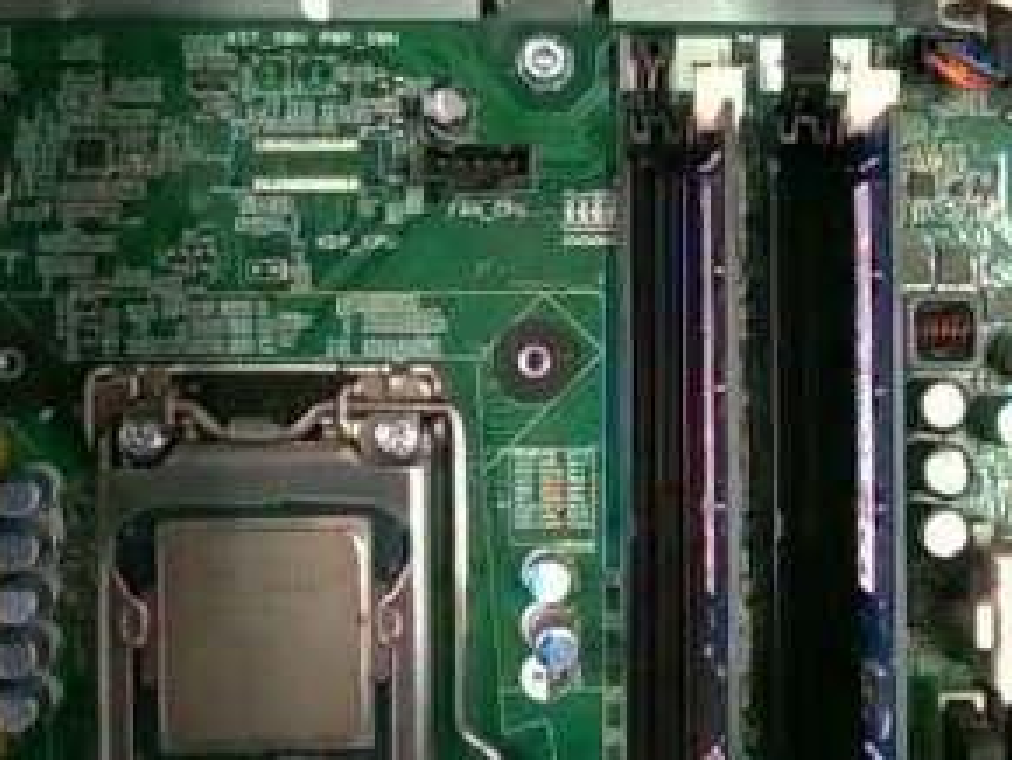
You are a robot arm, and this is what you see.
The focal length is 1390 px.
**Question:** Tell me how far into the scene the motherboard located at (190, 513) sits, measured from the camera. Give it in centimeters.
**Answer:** 19.4 centimeters from the camera.

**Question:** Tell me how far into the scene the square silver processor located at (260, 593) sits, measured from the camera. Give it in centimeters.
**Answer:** 19.3 centimeters from the camera.

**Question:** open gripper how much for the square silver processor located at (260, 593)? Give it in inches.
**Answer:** It measures about 1.2 inches.

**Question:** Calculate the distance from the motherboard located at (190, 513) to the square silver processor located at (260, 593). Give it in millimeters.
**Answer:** 15 millimeters

